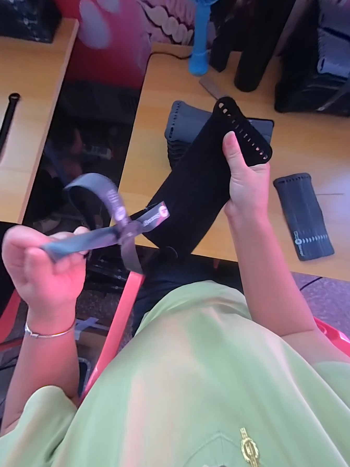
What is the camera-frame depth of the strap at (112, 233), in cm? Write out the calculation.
Edges: (66, 186), (158, 226)
Real span parallel to the image plane ≈ 10.7 cm
Span in pixels = √((158 − 66)² + (226 − 186)²) = 100 px
Focal length ≈ 170 px
Depth = focal length × real span ÷ span in pixels = 170 × 10.7 ÷ 100 = 18.2 cm
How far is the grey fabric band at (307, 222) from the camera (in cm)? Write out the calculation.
Edges: (290, 175), (317, 259)
Real span parallel to the image plane ≈ 20.6 cm
Span in pixels = √((317 − 290)² + (259 − 175)²) = 88 px
Depth = focal length × real span ÷ span in pixels = 170 × 20.6 ÷ 88 = 39.8 cm
